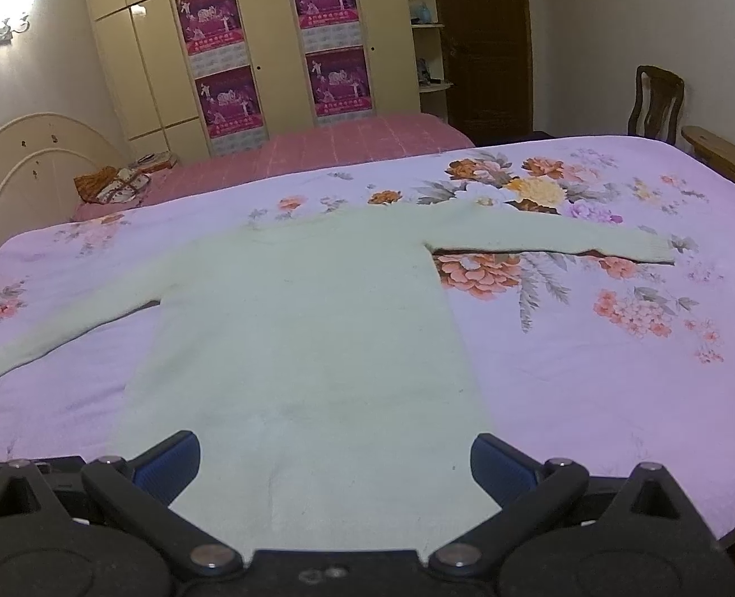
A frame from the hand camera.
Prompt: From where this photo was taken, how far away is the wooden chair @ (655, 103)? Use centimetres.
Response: 188.6 cm.

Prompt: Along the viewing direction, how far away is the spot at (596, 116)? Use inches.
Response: I'd say 104.0 in.

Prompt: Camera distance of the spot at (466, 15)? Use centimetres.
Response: The depth is 276.0 cm.

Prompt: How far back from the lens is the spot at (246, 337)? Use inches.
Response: Its depth is about 17.9 in.

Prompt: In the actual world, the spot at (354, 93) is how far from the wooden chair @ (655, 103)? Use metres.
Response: They're about 2.005 m apart.

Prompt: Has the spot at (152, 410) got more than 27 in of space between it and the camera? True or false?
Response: false

